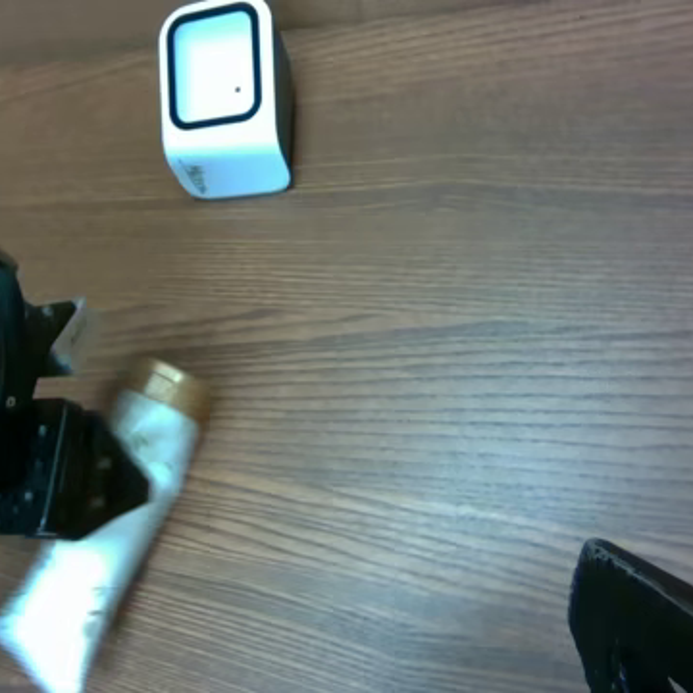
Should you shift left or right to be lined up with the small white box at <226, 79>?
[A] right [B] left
B

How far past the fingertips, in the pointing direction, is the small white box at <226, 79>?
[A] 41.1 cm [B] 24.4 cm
A

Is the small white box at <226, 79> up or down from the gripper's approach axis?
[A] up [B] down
A

